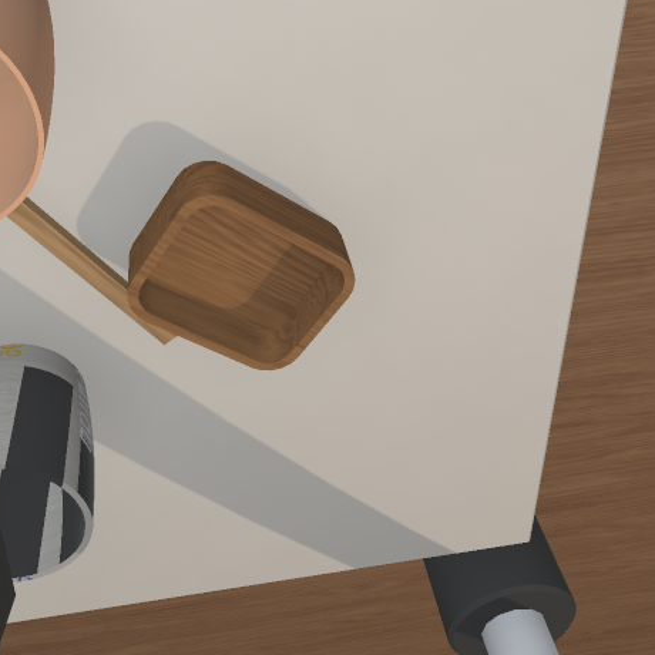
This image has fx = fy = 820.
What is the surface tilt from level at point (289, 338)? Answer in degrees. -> 90°
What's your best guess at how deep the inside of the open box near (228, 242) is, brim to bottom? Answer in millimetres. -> 25 millimeters
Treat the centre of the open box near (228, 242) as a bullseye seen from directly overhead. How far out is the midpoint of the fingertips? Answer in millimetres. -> 116 millimeters
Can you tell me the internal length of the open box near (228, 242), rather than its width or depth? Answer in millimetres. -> 75 millimeters
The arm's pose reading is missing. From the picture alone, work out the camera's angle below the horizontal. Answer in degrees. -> 51°
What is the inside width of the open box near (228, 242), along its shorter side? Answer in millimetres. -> 60 millimeters
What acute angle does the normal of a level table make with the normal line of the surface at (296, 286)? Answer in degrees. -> 1°
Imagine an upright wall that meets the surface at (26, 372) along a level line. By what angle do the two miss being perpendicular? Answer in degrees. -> 82°
